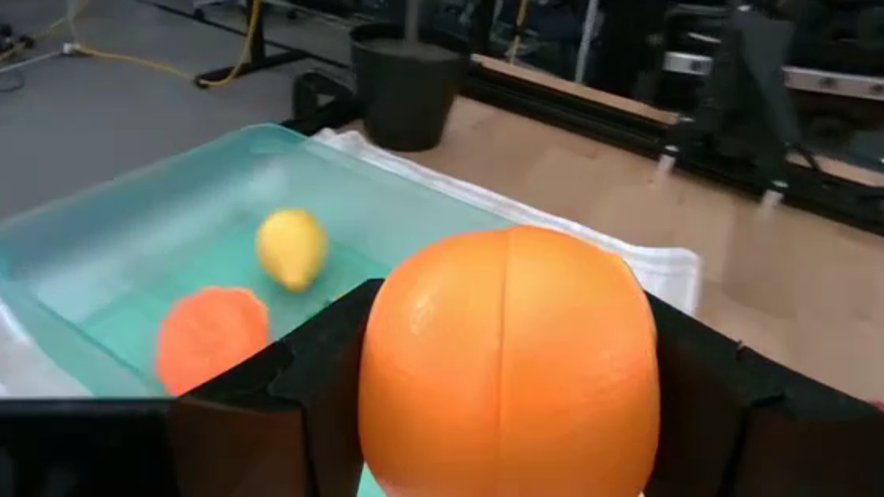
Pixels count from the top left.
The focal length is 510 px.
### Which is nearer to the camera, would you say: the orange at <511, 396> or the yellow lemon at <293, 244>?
The orange

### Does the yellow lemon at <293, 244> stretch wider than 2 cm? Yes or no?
Yes

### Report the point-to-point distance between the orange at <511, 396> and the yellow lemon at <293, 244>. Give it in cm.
25.3 cm

